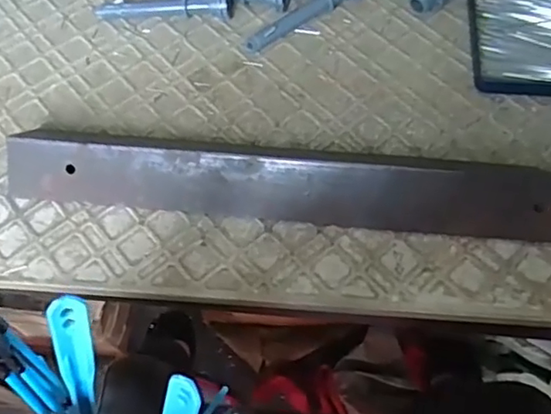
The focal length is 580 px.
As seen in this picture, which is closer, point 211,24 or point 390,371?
point 211,24

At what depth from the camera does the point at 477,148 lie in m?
0.343

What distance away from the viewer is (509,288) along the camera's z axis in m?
0.303

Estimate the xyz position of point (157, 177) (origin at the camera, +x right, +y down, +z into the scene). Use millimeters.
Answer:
(-66, -16, 322)

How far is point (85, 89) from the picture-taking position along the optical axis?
1.225 ft

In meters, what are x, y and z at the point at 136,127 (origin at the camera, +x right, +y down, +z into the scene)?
(-0.087, -0.050, 0.359)

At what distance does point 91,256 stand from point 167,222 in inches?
1.76

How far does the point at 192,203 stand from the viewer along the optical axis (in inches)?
12.88

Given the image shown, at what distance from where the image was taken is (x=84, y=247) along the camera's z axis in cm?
32.0

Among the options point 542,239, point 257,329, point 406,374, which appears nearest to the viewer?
point 542,239

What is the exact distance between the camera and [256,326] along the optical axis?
1044 mm

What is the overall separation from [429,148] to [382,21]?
0.107 metres

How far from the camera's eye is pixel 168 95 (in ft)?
1.208

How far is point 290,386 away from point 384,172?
0.752m

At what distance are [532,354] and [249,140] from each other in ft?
2.171

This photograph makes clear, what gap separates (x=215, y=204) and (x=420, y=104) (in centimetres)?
14.3

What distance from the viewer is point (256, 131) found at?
1.161 feet

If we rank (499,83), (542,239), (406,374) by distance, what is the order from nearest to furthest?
1. (542,239)
2. (499,83)
3. (406,374)

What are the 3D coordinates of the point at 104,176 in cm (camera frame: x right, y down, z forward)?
(-9.6, -1.7, 32.5)

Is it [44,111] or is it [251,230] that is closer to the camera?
[251,230]

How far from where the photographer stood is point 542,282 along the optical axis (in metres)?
0.304

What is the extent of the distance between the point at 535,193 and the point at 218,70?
8.12 inches

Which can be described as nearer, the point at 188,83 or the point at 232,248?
the point at 232,248
